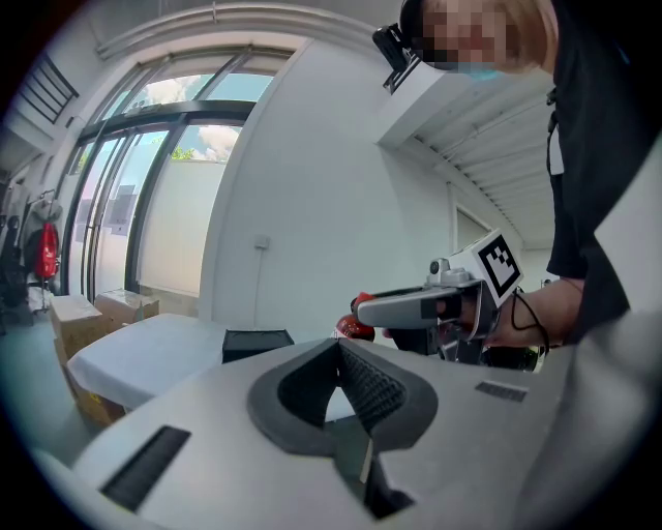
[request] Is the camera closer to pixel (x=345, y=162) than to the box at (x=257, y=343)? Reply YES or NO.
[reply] NO.
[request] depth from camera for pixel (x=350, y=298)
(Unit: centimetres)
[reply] It's 117.4cm away.
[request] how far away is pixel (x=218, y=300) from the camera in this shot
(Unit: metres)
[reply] I'd estimate 0.892m.
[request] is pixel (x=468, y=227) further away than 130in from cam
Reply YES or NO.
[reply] NO.
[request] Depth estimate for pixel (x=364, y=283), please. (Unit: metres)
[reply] I'd estimate 1.213m.
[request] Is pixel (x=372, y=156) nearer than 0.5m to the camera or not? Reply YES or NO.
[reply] NO.
